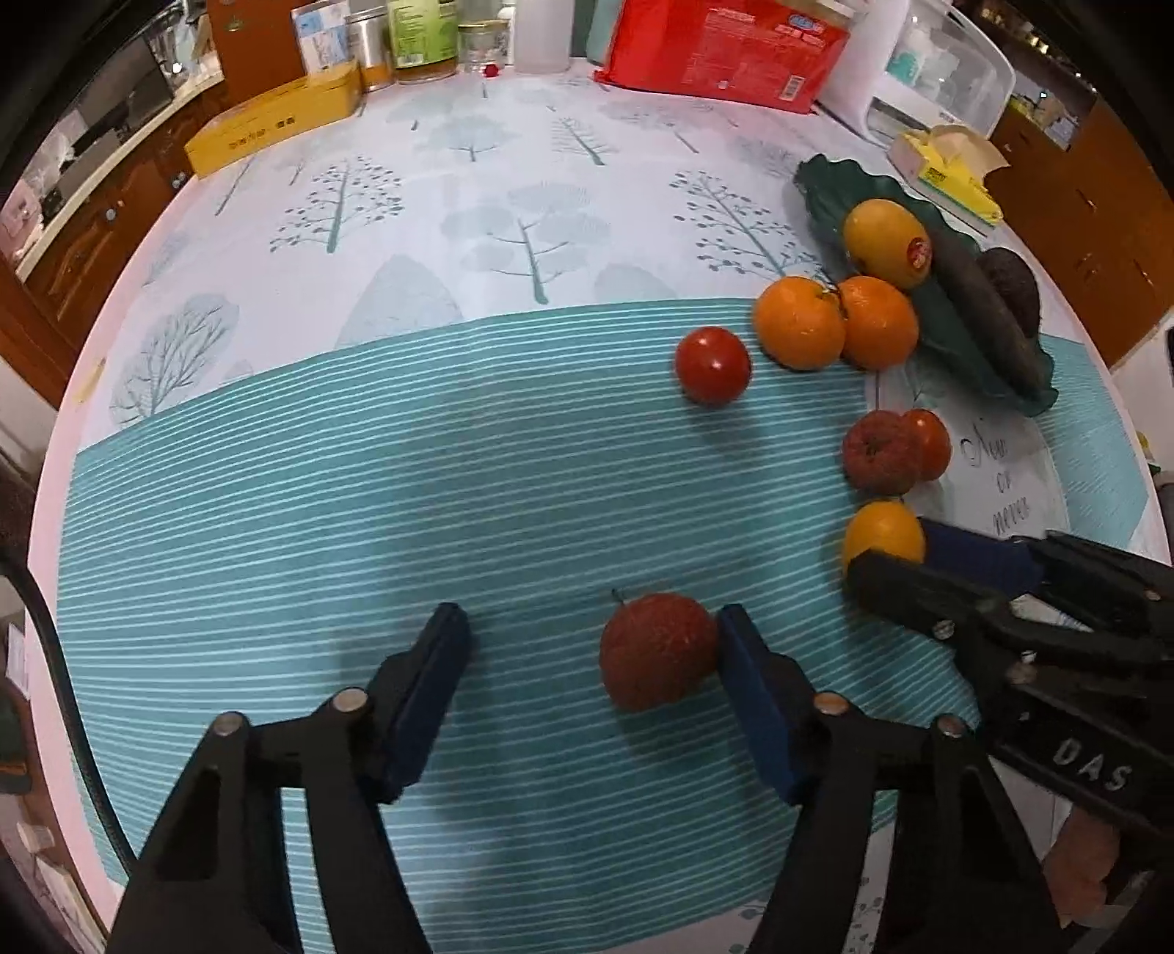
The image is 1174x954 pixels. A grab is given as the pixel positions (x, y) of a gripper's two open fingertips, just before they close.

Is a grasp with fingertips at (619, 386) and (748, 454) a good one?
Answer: No

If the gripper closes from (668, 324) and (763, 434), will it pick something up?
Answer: Yes

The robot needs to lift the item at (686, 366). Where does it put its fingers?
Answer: [[644, 349], [764, 415]]

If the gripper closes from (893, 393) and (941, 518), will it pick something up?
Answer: Yes

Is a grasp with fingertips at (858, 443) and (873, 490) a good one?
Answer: No

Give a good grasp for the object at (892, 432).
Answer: [[865, 404], [915, 522]]

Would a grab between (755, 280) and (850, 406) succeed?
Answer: Yes

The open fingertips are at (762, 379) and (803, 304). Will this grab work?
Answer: Yes

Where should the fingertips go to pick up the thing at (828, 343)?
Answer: [[744, 294], [830, 395]]

